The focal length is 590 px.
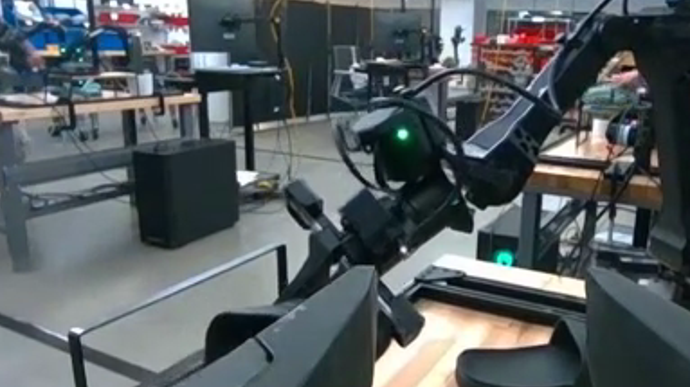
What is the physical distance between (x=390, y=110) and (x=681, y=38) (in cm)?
29.8

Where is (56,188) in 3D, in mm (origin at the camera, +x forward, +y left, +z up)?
(4035, 1809, 33)

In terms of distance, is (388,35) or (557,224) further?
(388,35)

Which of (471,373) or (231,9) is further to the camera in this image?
(231,9)

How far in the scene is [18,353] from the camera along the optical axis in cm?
256.7

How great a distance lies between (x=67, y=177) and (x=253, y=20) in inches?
72.78

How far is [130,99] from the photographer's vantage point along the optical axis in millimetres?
3612

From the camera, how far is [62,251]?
3.71 metres

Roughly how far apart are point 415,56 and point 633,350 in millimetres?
5672

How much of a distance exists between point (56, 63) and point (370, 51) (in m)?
2.76

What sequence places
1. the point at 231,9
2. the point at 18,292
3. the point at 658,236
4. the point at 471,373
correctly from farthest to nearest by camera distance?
the point at 231,9, the point at 18,292, the point at 658,236, the point at 471,373

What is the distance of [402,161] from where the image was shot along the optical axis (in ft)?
1.79

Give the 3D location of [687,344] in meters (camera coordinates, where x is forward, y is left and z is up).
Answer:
(0.067, -0.043, -0.019)

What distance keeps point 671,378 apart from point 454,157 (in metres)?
0.49

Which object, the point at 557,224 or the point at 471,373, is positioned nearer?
the point at 471,373

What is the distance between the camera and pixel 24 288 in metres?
3.20

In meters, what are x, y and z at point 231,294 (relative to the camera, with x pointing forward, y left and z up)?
(3.067, 0.556, -0.510)

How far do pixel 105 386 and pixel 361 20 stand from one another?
427.3 centimetres

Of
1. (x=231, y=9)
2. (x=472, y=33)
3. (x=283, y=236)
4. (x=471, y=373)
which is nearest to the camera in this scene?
(x=471, y=373)

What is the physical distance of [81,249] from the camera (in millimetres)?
3739

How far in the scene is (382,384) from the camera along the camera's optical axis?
0.66 meters

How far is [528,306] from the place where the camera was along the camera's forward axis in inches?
31.51

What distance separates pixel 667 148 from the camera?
0.60m
